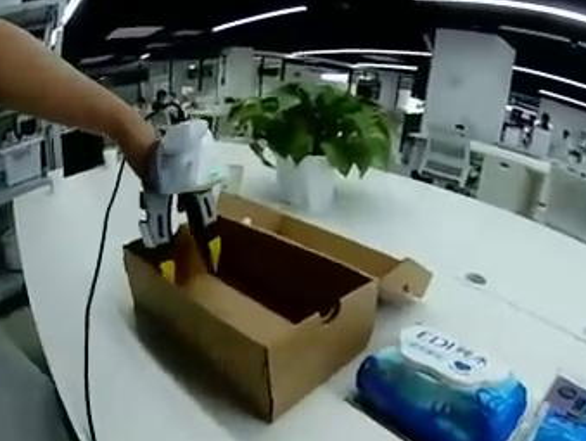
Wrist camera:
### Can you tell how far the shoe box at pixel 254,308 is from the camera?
45.7 cm

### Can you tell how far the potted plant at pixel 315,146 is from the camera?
78.3 cm

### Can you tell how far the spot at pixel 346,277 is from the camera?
38.4 cm

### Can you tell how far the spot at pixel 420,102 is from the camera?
563.9 cm

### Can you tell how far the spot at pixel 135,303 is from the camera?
46.1 cm

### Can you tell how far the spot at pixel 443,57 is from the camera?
511.2 cm

